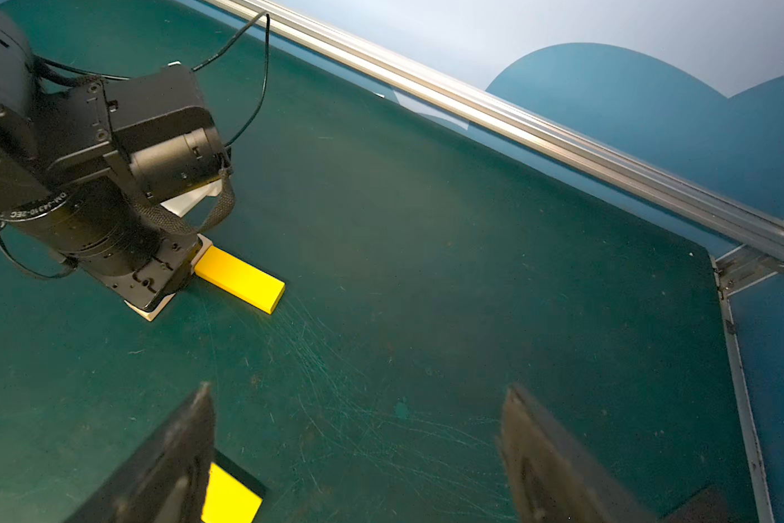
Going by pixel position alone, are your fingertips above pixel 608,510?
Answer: Yes
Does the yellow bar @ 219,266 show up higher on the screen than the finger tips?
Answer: Yes
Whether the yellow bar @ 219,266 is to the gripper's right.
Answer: No
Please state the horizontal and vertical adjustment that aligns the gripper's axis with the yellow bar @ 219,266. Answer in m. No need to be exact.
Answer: Left 0.14 meters / down 0.14 meters
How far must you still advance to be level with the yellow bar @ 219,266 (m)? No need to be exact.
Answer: About 0.27 meters
